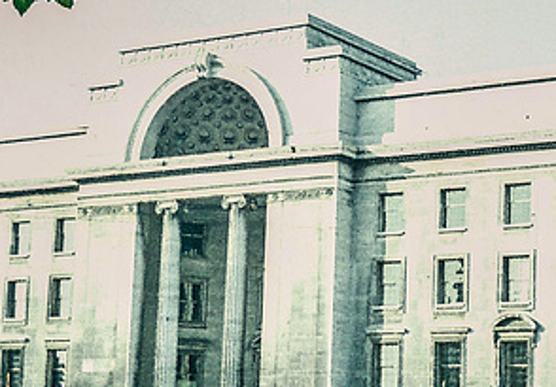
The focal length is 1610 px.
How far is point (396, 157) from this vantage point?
62.7 metres

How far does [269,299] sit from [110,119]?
11.7 m

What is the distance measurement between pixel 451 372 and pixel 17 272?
22771 mm

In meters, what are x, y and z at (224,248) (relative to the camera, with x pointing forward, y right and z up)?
(70.11, -2.35, -2.39)

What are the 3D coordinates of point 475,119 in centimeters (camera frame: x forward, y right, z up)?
(6107, 750, 280)

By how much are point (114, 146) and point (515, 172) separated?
18.6m

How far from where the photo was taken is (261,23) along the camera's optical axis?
66051 millimetres

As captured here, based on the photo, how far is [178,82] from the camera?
67.9 m

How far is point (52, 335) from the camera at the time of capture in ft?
236

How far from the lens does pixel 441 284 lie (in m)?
61.6

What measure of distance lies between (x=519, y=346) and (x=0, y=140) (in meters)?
28.2

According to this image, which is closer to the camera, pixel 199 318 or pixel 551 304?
pixel 551 304

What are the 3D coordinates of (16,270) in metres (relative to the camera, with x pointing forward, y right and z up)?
(73.85, -12.03, -3.56)

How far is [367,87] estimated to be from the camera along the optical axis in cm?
6460

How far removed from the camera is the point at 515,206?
60.3 metres

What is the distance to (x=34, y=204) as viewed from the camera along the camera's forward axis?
241 feet

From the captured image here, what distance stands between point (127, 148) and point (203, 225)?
4.81m

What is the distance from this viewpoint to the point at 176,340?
67.6 m

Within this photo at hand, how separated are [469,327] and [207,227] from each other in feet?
48.1
